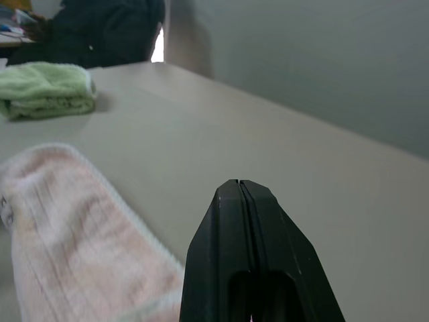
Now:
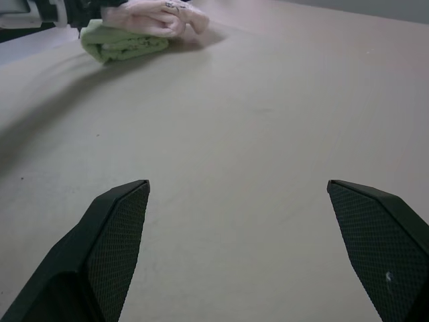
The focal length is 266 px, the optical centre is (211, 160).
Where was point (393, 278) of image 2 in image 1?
on the gripper
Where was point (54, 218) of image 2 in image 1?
out of view
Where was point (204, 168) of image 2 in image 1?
[85, 284]
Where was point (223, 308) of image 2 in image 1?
out of view
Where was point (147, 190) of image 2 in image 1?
on the gripper
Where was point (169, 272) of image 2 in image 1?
out of view
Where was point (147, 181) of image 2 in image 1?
on the gripper
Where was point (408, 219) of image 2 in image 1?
on the gripper
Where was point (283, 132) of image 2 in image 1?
[186, 238]
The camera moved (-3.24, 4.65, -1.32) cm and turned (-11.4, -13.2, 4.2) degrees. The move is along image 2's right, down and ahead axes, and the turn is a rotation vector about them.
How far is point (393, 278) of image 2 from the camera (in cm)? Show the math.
Match in image 1: it moves with the camera, so can't triangulate
Depth by eye ≈ 6.7 cm
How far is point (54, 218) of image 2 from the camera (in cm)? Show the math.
Match in image 1: out of view, so can't triangulate
Depth by eye ≈ 22.2 cm
